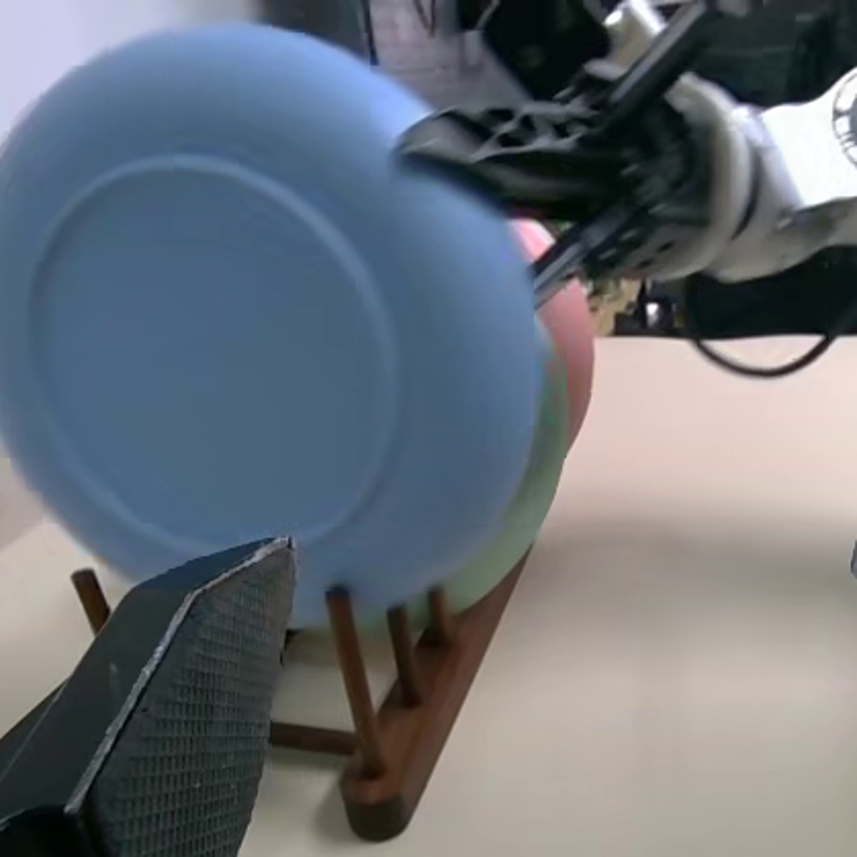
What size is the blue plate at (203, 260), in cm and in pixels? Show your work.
True size ≈ 16.8 cm
Edges: (73, 75), (431, 583)
Apparent size = √((431 − 73)² + (583 − 75)²) = 621 px
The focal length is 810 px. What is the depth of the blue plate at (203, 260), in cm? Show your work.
Depth = focal length × true size ÷ apparent size = 810 × 16.8 ÷ 621 = 21.9 cm
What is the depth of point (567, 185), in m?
0.246
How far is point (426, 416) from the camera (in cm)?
21.2
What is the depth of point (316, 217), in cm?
19.8
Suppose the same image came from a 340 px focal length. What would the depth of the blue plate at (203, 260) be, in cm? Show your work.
Depth = focal length × true size ÷ apparent size = 340 × 16.8 ÷ 621 = 9.2 cm
